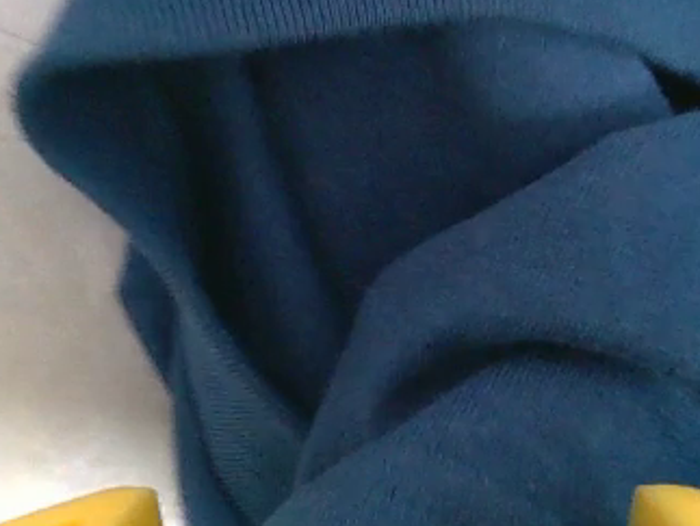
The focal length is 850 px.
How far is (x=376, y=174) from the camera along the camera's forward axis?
0.115 metres

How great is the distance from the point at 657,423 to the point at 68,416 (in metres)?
0.084

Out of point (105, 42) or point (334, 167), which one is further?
point (334, 167)

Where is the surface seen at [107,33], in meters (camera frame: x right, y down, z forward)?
(-0.026, -0.025, 0.092)

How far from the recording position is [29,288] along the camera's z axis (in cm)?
12.5

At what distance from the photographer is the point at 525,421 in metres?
0.092

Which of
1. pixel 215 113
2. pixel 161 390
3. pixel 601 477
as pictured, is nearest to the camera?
pixel 601 477

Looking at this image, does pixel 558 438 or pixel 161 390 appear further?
pixel 161 390

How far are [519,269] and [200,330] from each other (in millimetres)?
41

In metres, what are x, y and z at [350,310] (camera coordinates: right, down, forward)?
(0.000, 0.007, 0.122)

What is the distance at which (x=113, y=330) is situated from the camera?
0.428 feet

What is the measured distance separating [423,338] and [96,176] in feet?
0.140

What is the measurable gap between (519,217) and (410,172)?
1.9 cm

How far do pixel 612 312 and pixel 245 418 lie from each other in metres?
0.051

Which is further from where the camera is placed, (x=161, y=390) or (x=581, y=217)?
(x=161, y=390)

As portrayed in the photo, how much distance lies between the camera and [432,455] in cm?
9.0

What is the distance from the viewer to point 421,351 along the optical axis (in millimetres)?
99

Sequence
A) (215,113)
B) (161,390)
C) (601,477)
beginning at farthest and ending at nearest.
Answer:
1. (161,390)
2. (215,113)
3. (601,477)

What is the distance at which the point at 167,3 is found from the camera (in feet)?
0.304

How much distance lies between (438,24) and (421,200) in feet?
0.079

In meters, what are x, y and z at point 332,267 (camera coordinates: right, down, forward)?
(-0.002, 0.000, 0.121)

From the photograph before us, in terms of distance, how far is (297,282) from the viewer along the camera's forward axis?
119mm

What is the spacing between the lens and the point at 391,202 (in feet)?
0.381
